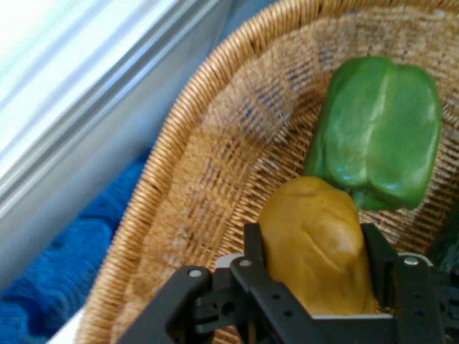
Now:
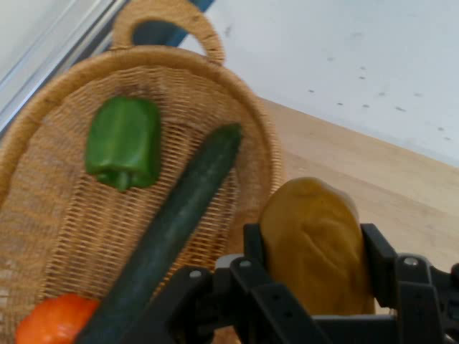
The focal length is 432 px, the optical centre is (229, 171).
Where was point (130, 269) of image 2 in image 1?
out of view
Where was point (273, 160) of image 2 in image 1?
out of view
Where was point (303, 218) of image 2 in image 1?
moved
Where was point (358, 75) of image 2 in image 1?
out of view
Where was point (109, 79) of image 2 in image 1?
[348, 21]
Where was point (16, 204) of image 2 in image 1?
[169, 204]
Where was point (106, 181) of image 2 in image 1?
hidden
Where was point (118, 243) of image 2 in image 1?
hidden
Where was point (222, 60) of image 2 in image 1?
out of view
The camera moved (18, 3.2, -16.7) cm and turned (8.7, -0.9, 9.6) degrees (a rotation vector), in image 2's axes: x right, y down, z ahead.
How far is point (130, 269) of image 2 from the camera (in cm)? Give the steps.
Same point in image 1: out of view, so can't triangulate
Depth by eye ≈ 36.1 cm
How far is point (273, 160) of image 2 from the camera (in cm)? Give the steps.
Same point in image 1: out of view, so can't triangulate
Depth by eye ≈ 36.4 cm
